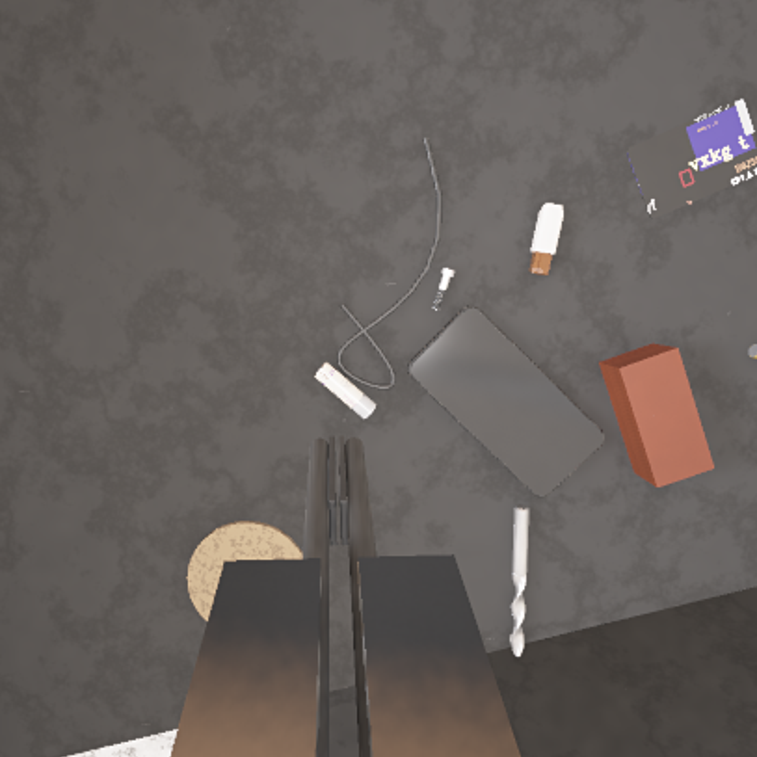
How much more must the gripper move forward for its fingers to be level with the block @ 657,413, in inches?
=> 8.2 inches
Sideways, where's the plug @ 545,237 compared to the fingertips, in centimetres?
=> Right: 15.2 centimetres
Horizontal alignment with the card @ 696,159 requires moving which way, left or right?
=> Right
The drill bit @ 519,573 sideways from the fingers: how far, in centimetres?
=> Right: 14.3 centimetres
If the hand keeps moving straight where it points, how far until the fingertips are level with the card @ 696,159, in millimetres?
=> 271 millimetres
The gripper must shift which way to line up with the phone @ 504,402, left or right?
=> Right
